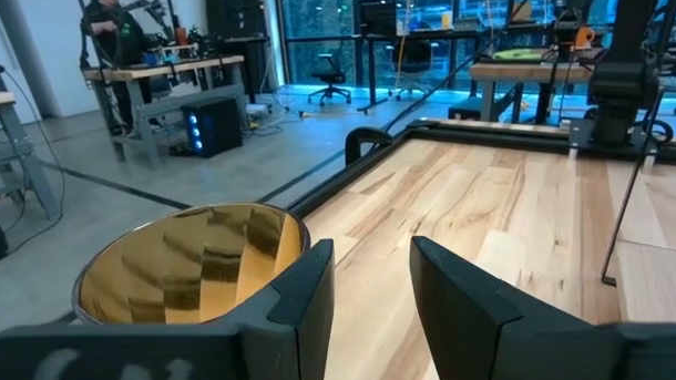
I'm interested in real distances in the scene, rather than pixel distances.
From the spot at pixel column 94, row 197 to the spot at pixel column 95, row 130 it is 230 cm.
The depth of the spot at pixel column 95, row 130 exceeds that of the spot at pixel column 135, row 303 by 432 cm.
Out of the spot at pixel column 94, row 197 and the spot at pixel column 178, row 103, the one further from the camera is the spot at pixel column 178, row 103.
The estimated depth of the spot at pixel column 71, row 191 from the camera is 283 cm.
